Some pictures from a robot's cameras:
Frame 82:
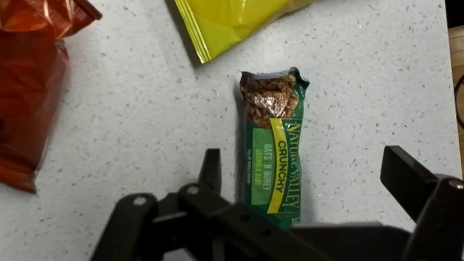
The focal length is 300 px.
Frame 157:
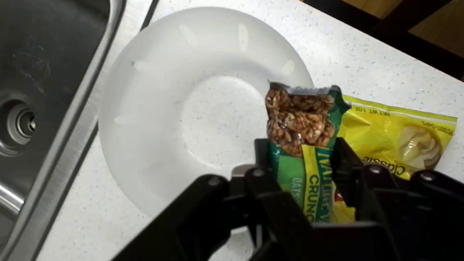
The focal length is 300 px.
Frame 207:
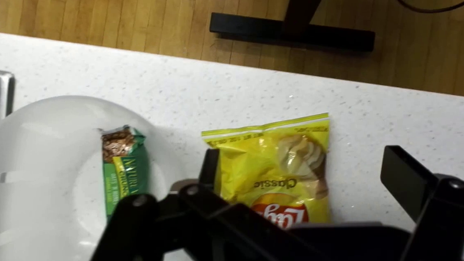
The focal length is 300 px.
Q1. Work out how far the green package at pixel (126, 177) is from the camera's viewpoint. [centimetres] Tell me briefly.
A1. About 30.4 centimeters.

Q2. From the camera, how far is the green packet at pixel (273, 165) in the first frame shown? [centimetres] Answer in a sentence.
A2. I'd estimate 21.4 centimeters.

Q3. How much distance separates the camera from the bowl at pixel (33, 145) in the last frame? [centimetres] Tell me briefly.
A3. About 29.4 centimeters from the camera.

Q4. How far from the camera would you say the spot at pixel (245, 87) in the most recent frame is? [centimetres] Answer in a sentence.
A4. It's roughly 33.3 centimeters from the lens.

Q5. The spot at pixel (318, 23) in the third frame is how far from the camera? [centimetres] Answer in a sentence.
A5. That's 111.8 centimeters.

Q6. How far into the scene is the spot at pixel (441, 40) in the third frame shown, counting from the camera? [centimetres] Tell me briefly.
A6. Roughly 109.7 centimeters.

